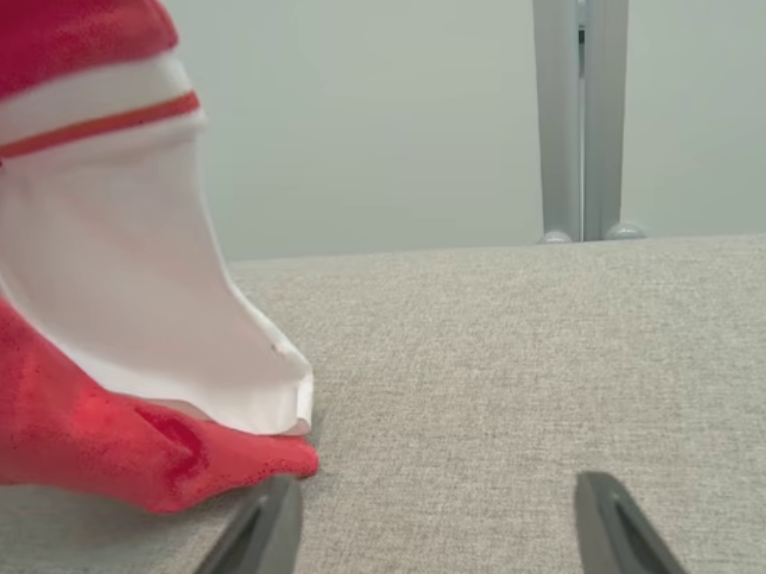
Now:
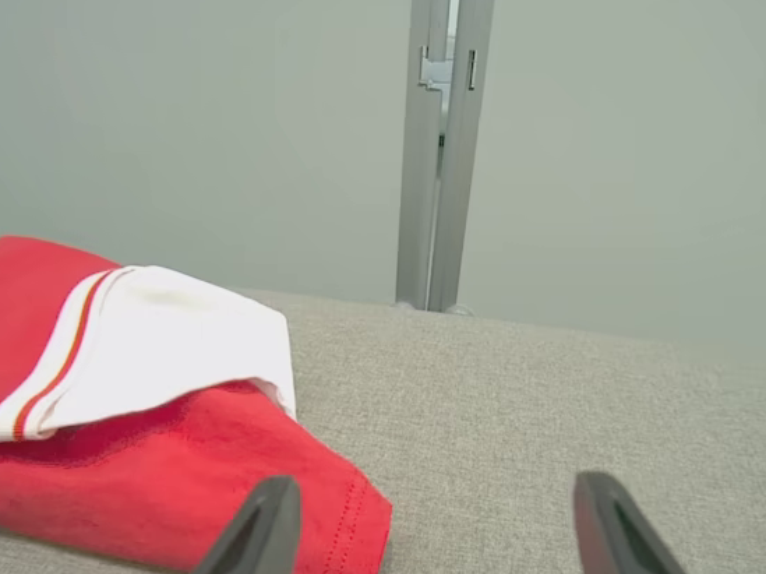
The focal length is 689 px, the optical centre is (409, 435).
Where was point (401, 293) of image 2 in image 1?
[550, 221]
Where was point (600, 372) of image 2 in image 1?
out of view
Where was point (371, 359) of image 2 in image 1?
[572, 336]
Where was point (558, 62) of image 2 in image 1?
out of view
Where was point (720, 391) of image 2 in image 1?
out of view
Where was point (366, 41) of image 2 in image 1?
out of view
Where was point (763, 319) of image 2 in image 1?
out of view
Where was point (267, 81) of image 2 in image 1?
out of view
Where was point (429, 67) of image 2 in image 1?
out of view
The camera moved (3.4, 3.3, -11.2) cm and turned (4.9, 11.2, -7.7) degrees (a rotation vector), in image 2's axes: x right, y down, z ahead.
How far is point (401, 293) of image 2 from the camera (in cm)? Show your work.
Same point in image 1: (550, 221)
Lens distortion: small
Corrected for the turn = (550, 221) rotated by (-4.9, -11.2, 7.7) degrees = (434, 299)
Parallax in x = 434 - 401 = 33 px
Pixels from centre = 434 - 409 = 25 px
Depth = (focal length · move right - pixels from centre · move ahead) / parallax = (689 · 3.4 - 25 · (-11.2)) / 33 = (2342.6 - (-280)) / 33 = 2622.6 / 33 = 79.5 cm
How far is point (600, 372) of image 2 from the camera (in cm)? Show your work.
Same point in image 1: out of view, so can't triangulate
Depth ≈ 41.0 cm
